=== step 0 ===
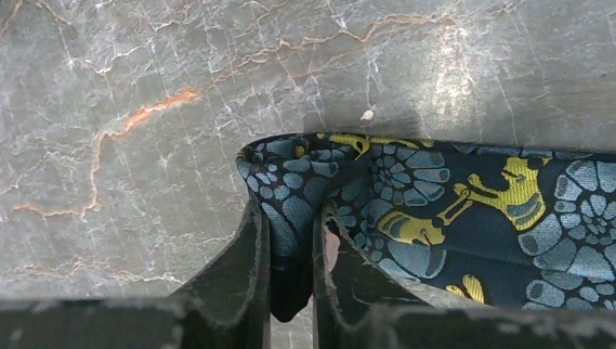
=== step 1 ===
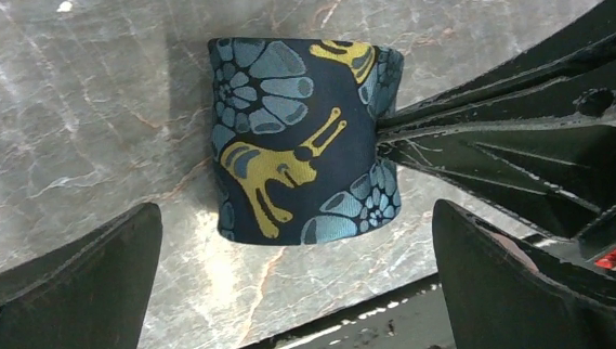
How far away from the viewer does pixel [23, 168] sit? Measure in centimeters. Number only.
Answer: 16.8
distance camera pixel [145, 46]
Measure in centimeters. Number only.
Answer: 18.1
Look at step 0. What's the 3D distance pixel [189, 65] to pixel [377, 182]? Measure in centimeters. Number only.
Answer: 9.9
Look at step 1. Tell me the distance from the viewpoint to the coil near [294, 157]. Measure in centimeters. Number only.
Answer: 15.5
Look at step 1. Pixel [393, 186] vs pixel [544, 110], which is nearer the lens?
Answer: pixel [544, 110]
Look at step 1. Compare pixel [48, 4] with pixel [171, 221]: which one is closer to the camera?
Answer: pixel [48, 4]
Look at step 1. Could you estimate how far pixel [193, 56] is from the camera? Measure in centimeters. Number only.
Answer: 19.1
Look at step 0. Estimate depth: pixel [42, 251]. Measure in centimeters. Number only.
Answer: 30.1
